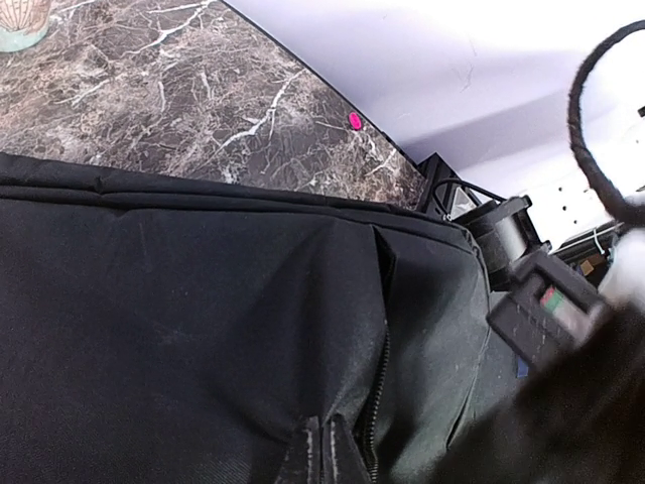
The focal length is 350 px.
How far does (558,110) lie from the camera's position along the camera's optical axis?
388 millimetres

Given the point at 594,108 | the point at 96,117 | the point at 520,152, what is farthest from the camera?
the point at 520,152

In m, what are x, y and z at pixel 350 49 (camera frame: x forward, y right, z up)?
(0.462, 0.054, 0.290)

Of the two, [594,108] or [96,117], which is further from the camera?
[594,108]

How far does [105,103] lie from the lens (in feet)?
0.875

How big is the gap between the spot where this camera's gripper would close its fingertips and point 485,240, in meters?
0.261

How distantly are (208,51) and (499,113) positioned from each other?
410mm

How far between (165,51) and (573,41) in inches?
19.87

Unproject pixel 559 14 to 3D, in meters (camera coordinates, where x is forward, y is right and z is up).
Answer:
(0.290, 0.309, 0.287)

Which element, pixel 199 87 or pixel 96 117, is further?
pixel 199 87

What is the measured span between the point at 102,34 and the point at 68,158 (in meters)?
0.170

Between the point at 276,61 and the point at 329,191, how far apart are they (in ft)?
0.643

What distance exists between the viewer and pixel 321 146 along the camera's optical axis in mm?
391

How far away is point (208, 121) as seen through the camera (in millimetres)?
321

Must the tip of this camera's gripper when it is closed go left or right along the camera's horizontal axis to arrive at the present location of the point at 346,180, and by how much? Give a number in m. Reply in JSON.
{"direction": "right", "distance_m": 0.035}

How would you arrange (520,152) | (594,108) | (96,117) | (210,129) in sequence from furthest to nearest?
(520,152), (594,108), (210,129), (96,117)

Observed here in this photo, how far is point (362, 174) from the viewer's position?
411mm

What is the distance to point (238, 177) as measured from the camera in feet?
1.042

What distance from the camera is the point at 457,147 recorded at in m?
0.514

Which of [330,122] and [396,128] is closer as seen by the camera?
[330,122]

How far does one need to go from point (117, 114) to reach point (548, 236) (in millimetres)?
415

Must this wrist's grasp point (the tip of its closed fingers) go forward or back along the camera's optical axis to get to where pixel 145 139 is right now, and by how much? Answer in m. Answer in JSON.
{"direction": "forward", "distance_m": 0.187}

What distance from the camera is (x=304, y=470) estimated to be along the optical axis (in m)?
0.062

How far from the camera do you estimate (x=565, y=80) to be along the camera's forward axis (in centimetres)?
34.9

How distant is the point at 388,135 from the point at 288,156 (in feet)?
0.827

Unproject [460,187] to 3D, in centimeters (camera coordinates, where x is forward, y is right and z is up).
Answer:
(52.4, 23.8, 9.2)

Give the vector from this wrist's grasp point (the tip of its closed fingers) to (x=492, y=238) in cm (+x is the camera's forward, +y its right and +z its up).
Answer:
(19.6, 16.1, 5.9)
